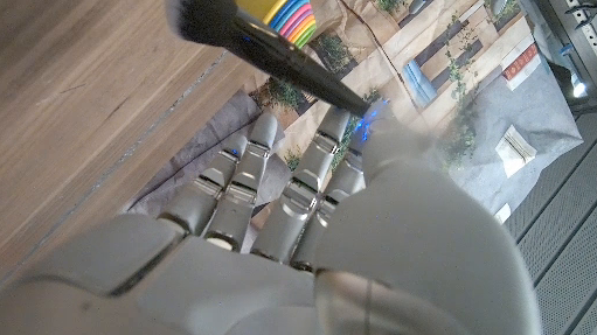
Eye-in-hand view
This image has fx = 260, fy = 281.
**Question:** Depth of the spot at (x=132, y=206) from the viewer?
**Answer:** about 60.7 cm

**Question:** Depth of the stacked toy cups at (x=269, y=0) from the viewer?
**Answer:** about 28.9 cm

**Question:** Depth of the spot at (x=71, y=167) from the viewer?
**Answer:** about 27.3 cm

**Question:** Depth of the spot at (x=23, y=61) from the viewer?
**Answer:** about 14.8 cm

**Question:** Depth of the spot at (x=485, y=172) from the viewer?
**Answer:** about 81.5 cm

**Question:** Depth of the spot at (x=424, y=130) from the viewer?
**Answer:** about 77.3 cm

